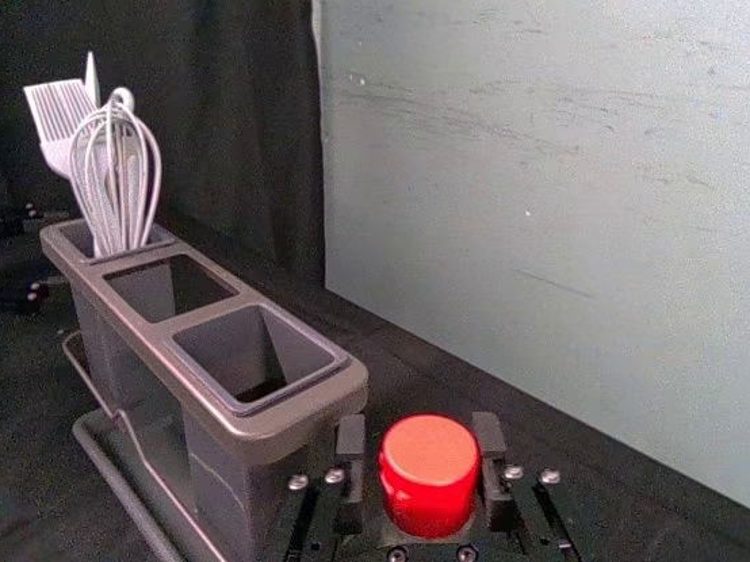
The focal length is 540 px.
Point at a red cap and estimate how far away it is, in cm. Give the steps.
Location: (429, 454)
Edges: (381, 469), (475, 483)
Apparent size = sqrt((475 - 381)^2 + (483 - 469)^2) = 95 px
Real size ≈ 2.4 cm
Distance = focal length * real size / apparent size = 540 * 2.4 / 95 = 13.6 cm
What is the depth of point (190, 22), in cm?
82.2
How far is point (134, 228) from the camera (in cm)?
30.3
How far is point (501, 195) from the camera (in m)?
0.764
